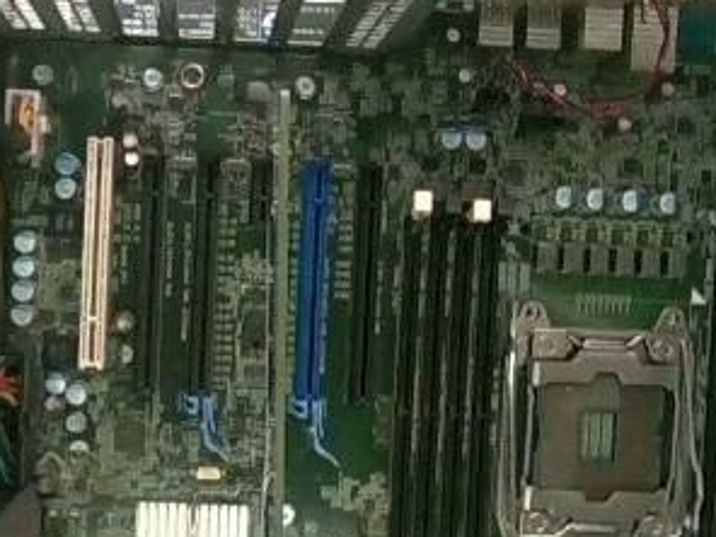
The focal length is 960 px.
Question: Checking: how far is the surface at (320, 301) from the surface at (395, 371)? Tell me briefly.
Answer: Best guess: 4.0 cm.

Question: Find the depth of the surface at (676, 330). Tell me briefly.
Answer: The camera is 39.2 cm from the surface at (676, 330).

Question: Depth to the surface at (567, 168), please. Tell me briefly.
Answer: About 38.7 cm.

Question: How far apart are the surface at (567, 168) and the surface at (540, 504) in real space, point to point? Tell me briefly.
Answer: approx 13.2 cm

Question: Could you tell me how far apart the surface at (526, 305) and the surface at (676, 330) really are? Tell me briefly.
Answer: Estimated: 6.1 cm.

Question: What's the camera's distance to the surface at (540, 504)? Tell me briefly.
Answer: Somewhere near 37.9 cm.

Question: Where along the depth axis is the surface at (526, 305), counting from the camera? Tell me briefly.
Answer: Looks like 38.3 cm.

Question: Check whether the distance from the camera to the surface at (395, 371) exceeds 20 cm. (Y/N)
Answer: Y.

